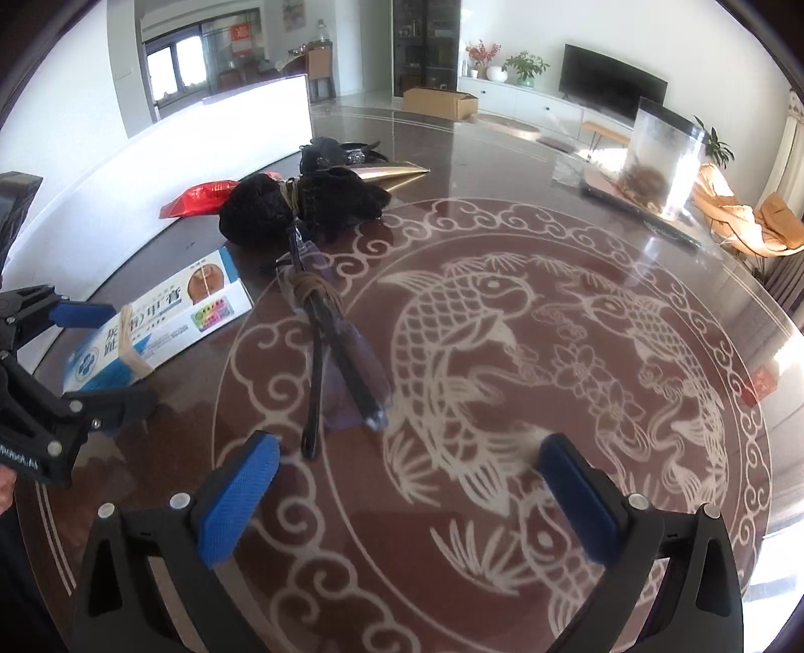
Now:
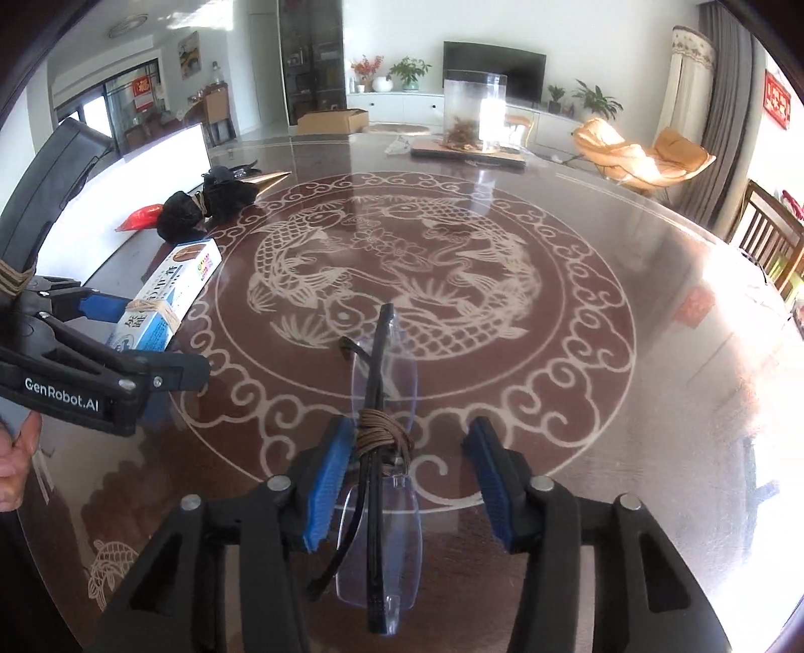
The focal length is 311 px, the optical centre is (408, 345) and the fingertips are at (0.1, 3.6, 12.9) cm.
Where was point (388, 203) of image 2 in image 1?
[587, 287]
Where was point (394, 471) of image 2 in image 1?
out of view
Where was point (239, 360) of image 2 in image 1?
[374, 586]
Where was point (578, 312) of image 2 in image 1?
[742, 525]
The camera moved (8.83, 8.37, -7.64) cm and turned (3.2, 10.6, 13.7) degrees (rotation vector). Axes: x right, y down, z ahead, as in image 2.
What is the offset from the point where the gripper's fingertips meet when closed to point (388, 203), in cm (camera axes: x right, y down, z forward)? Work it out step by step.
In image 1: (587, 287)
Lens distortion: too large to triangulate
Estimated depth ≈ 26.8 cm
Right of the camera ≈ -1.8 cm
Down from the camera ≈ -13.3 cm
Offset = (right, down, depth) - fingertips = (-1.8, -13.3, 26.8) - (0.1, 3.6, 12.9) = (-1.9, -16.9, 13.9) cm
Between the fingers? no
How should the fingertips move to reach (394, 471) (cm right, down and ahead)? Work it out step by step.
In image 1: out of view, so can't triangulate
Estimated depth ≈ 11.2 cm
Right of the camera ≈ -0.5 cm
Down from the camera ≈ 4.8 cm
Offset = (right, down, depth) - fingertips = (-0.5, 4.8, 11.2) - (0.1, 3.6, 12.9) = (-0.6, 1.2, -1.7) cm
Between the fingers? yes
